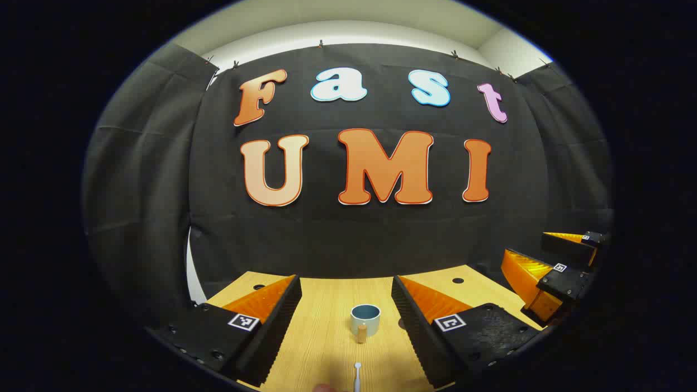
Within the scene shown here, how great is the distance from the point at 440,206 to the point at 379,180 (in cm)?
29.5

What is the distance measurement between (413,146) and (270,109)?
66.7cm

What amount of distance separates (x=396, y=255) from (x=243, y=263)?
2.474ft

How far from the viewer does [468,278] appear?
597 millimetres

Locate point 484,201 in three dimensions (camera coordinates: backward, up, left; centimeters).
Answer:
(-67.9, -2.7, -65.8)

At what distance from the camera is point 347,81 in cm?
67.0

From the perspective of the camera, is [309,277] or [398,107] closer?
[398,107]

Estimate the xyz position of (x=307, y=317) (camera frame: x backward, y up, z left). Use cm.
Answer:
(-45.9, -46.3, 13.9)

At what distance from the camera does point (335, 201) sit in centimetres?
71.1

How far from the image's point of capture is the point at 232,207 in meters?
0.737

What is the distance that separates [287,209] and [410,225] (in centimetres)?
52.4

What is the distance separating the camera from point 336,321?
0.445m

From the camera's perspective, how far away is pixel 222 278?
648 millimetres

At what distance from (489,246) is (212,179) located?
4.821ft

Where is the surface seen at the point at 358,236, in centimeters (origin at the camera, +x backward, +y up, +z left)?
(-71.9, -19.1, -4.2)

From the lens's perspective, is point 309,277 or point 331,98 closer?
point 331,98

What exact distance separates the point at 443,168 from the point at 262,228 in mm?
849

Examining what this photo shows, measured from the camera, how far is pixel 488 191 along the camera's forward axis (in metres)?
0.672

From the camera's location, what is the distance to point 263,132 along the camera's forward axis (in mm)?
699

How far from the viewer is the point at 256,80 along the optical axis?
671 mm
